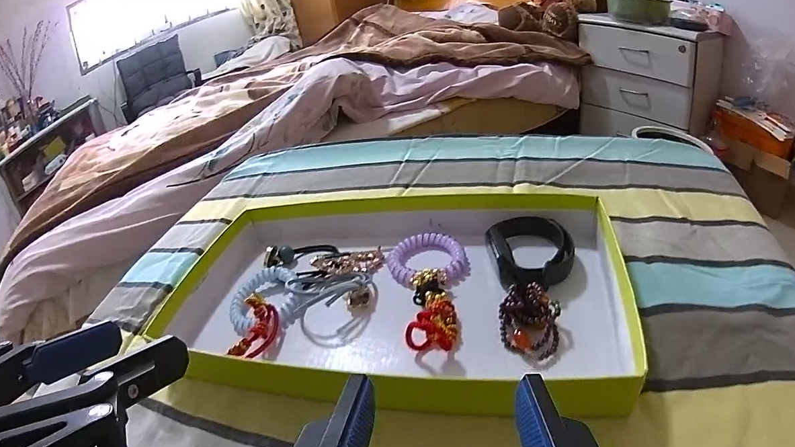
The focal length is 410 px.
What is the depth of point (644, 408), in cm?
17.8
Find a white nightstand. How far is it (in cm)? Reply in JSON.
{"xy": [648, 75], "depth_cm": 101.0}
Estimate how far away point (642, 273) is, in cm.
24.9
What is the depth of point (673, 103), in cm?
100.5
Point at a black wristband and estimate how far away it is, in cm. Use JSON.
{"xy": [532, 227], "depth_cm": 28.4}
